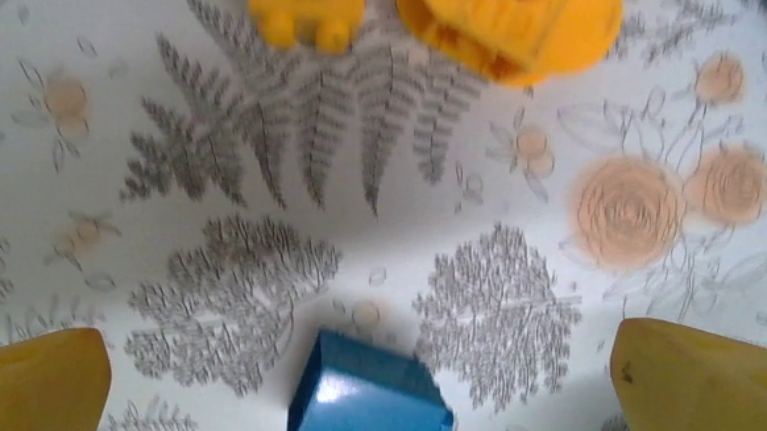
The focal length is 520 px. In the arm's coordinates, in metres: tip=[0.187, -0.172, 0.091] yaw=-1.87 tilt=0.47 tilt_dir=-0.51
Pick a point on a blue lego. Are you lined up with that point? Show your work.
Blue lego: pixel (369, 414)
Going straight down, the gripper lands at: (333, 266)
Offset right in the picture ≈ 0.007 m
Offset up in the picture ≈ -0.037 m
Picture right, in the arm's axes = (cos(yaw), sin(yaw)) = (cos(-1.87), sin(-1.87)) = (-0.295, -0.956)
Picture up, in the arm's axes = (-sin(yaw), cos(yaw)) = (0.956, -0.295)
Move = offset right × picture right + offset up × picture up = 0.007 × (-0.295, -0.956) + (-0.037) × (0.956, -0.295) = (-0.037, 0.004) m
Target = tip + move = (0.187, -0.172) + (-0.037, 0.004) = (0.150, -0.168) m
Length of the move = √((-0.037)² + 0.004²) = 0.037 m
Lined up (within 0.02 m)? 0.037 ≥ 0.02, so no
